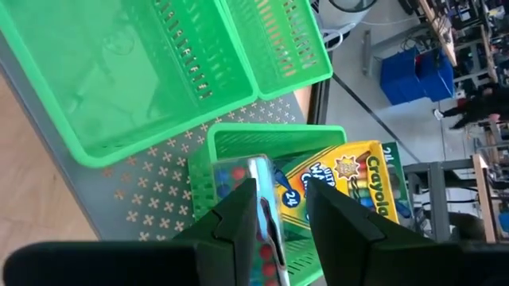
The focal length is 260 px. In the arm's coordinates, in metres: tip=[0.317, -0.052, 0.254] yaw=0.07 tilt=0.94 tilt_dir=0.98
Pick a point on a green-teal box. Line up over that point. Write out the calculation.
Green-teal box: pixel (238, 172)
Where the gripper would land: (173, 206)
Error right in the picture ≈ 0.002 m
Error up in the picture ≈ 0.012 m
Picture right, in the arm's axes = (cos(yaw), sin(yaw)) = (cos(0.07), sin(0.07)) = (0.998, 0.070)
Picture up, in the arm's axes = (-sin(yaw), cos(yaw)) = (-0.070, 0.998)
Move = error right * picture right + error up * picture up = 0.002 * (0.998, 0.070) + 0.012 * (-0.070, 0.998) = (0.001, 0.012) m
Goal = tip + move = (0.317, -0.052) + (0.001, 0.012) = (0.318, -0.040) m
Distance to move = sqrt(0.001^2 + 0.012^2) = 0.012 m
Lined up to begin with (within 0.02 m)? 0.012 < 0.02, so yes
